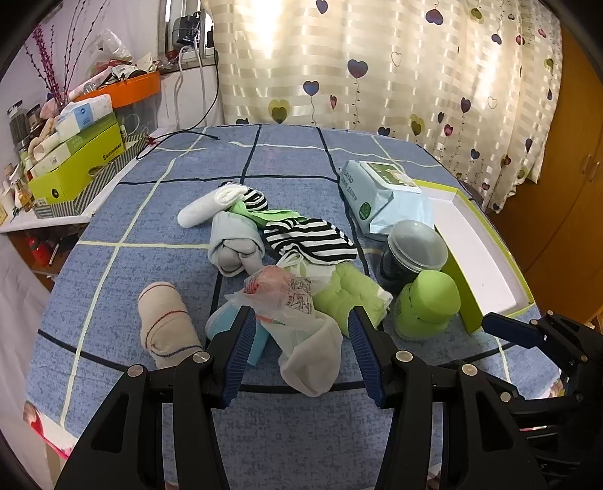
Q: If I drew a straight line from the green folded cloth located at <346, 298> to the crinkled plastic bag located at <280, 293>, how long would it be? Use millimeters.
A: 69 millimeters
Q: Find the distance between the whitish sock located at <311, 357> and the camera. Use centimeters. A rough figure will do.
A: 15 centimeters
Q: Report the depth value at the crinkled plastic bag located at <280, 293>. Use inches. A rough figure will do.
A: 7 inches
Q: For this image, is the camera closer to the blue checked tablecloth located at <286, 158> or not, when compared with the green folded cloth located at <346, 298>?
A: no
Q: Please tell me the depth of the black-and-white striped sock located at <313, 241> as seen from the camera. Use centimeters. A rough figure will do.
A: 21 centimeters
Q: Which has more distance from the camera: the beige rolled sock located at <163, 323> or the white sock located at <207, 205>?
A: the white sock
